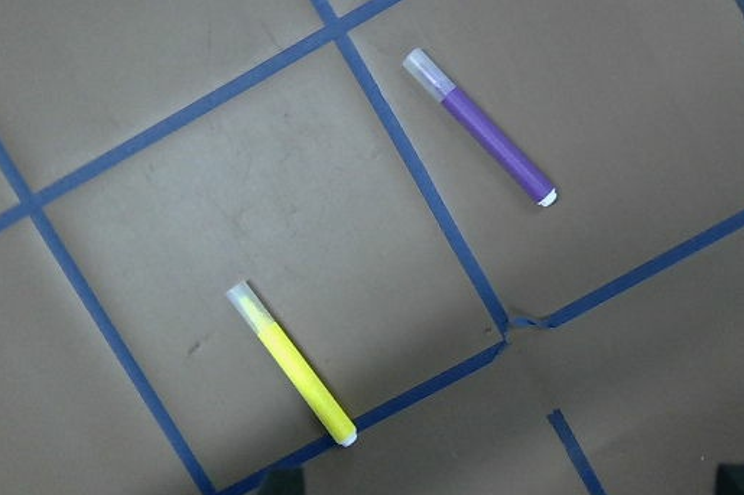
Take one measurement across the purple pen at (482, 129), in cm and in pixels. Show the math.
Real span ≈ 13.4 cm
Edge pixels: (409, 54), (553, 201)
Apparent span = √((553 - 409)² + (201 - 54)²) = 206 px
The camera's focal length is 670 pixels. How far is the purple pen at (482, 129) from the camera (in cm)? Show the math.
Depth = focal length · real span / apparent span = 670 · 13.4 / 206 = 43.6 cm
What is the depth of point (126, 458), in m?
0.467
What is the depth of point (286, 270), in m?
0.453
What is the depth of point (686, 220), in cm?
44.7
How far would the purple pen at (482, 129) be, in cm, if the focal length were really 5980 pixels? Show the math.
Depth = focal length · real span / apparent span = 5980 · 13.4 / 206 = 389.0 cm
